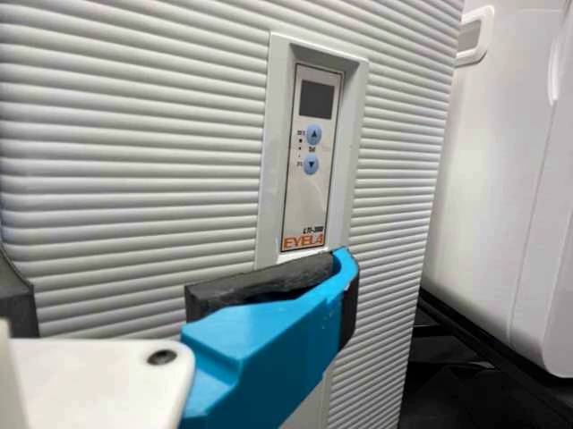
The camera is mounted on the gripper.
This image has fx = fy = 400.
Which is closer: the spot at pixel column 514, row 271, the spot at pixel column 337, row 178? Use a full sentence.
Looking at the spot at pixel column 514, row 271 and the spot at pixel column 337, row 178, what sits nearer the lens is the spot at pixel column 337, row 178.

Which is closer: the spot at pixel column 233, row 107, the control panel at column 313, row 161? Use a full sentence.
Looking at the spot at pixel column 233, row 107 and the control panel at column 313, row 161, what sits nearer the lens is the spot at pixel column 233, row 107.

Which is closer: the spot at pixel column 441, row 296, the spot at pixel column 517, row 348? Use a full sentence.
Looking at the spot at pixel column 441, row 296 and the spot at pixel column 517, row 348, what sits nearer the lens is the spot at pixel column 517, row 348.

Which is closer: the spot at pixel column 277, row 202, the spot at pixel column 473, row 167? Use a full sentence.
Looking at the spot at pixel column 277, row 202 and the spot at pixel column 473, row 167, what sits nearer the lens is the spot at pixel column 277, row 202.

What is the direct line distance between the spot at pixel column 514, row 271 and the control panel at column 313, row 161 (cm)? Reply in plain English.
Straight-line distance, the spot at pixel column 514, row 271 to the control panel at column 313, row 161: 17.6cm.

Kindly provide the distance between the spot at pixel column 233, row 107 and the spot at pixel column 473, row 167. I need it in cm. Use a full sentence.
The segment joining the spot at pixel column 233, row 107 and the spot at pixel column 473, row 167 has a length of 21.9cm.

